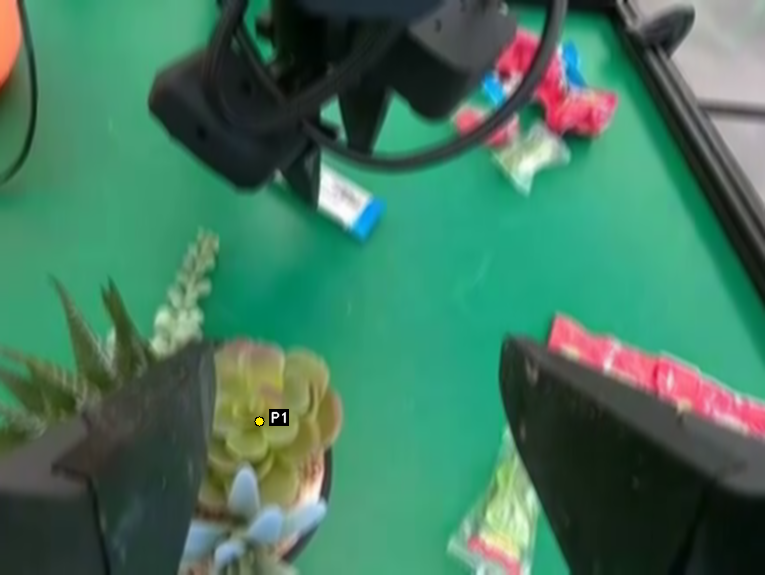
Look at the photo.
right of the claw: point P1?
Nope
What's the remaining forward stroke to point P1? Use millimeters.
86 millimeters in the pointing direction.
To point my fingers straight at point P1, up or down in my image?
Should be down.
